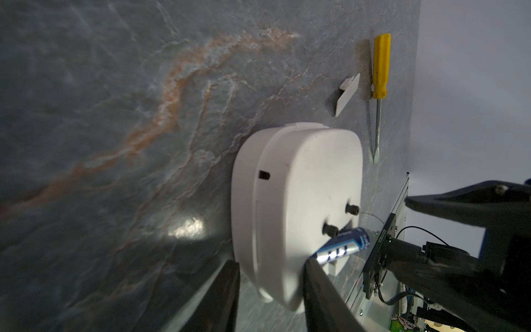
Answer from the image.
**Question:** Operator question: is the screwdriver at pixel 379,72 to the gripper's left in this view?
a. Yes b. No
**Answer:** b

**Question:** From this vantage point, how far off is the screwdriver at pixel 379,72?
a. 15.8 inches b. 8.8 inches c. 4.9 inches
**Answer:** b

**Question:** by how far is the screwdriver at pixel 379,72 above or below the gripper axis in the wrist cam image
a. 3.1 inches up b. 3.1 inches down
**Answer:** a

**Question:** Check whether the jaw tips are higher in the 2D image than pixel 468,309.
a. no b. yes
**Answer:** b

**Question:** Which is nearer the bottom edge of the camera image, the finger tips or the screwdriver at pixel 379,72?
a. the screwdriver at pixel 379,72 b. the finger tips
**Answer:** b

